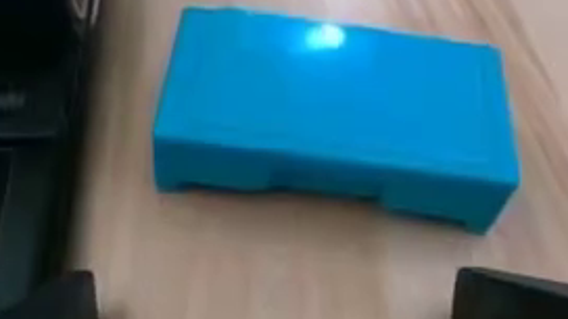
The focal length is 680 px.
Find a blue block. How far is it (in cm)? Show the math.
Location: (312, 105)
Edges: (163, 93), (514, 142)
Size in pixels = √((514 − 163)² + (142 − 93)²) = 354 px
True size ≈ 6.1 cm
Distance = focal length × true size ÷ size in pixels = 680 × 6.1 ÷ 354 = 11.7 cm
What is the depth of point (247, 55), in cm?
12.7
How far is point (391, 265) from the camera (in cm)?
11.5
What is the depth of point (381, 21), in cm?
15.4
